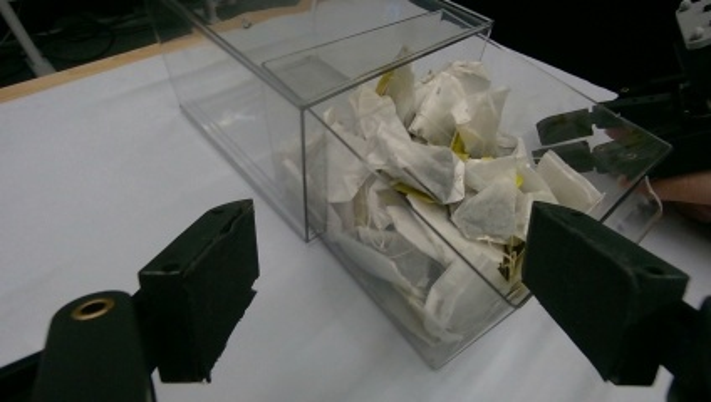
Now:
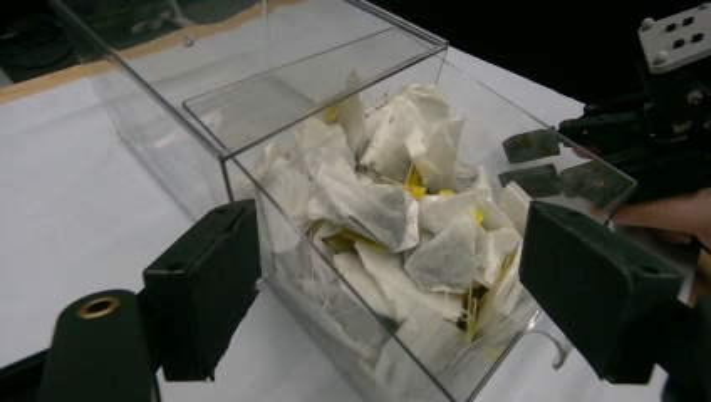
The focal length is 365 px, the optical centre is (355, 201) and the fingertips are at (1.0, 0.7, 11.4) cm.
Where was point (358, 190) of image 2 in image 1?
[412, 146]
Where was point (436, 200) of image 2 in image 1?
[480, 162]
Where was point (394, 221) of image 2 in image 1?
[444, 176]
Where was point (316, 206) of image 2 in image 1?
[374, 159]
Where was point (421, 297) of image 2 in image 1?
[466, 244]
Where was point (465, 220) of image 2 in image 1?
[506, 181]
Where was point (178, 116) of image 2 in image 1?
[259, 74]
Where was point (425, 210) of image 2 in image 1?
[470, 170]
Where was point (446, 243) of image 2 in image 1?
[490, 199]
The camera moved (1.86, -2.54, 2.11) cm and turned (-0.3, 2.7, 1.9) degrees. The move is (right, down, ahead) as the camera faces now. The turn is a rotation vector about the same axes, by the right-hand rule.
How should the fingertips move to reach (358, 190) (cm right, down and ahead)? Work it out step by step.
Same point in image 1: (412, 146)
Lens distortion: small
Corrected for the turn = (412, 146) rotated by (0.3, -2.7, -1.9) degrees = (393, 143)
Disparity in y = 143 − 190 = -47 px
Pixels from centre = 143 − 201 = -58 px
Depth = (focal length × move down − pixels from centre × move ahead) / disparity = (365 × (-2.54) − (-58) × 2.11) / (-47) = (-927.1 − (-122.38)) / (-47) = -804.72 / (-47) = 17.1 cm
Right of the camera = (x − centre x) × depth / focal length = (358 − 355) × 17.1 / 365 = 0.1 cm
Down from the camera = (y − centre y) × depth / focal length = (190 − 201) × 17.1 / 365 = -0.5 cm
From the fingertips = (right, down, depth) − fingertips = (0.1, -0.5, 17.1) − (1.0, 0.7, 11.4) = (-0.9, -1.2, 5.7) cm
If I closed now, would that point be between the fingertips? no
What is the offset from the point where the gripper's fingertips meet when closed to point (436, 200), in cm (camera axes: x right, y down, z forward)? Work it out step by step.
Same point in image 1: (480, 162)
Lens distortion: small
Corrected for the turn = (480, 162) rotated by (0.3, -2.7, -1.9) degrees = (460, 157)
Disparity in y = 157 − 200 = -43 px
Pixels from centre = 157 − 201 = -44 px
Depth = (focal length × move down − pixels from centre × move ahead) / disparity = (365 × (-2.54) − (-44) × 2.11) / (-43) = (-927.1 − (-92.84)) / (-43) = -834.26 / (-43) = 19.4 cm
Right of the camera = (x − centre x) × depth / focal length = (436 − 355) × 19.4 / 365 = 4.3 cm
Down from the camera = (y − centre y) × depth / focal length = (200 − 201) × 19.4 / 365 = -0.1 cm
From the fingertips = (right, down, depth) − fingertips = (4.3, -0.1, 19.4) − (1.0, 0.7, 11.4) = (3.3, -0.8, 8.0) cm
If I closed now, would that point be between the fingertips? no
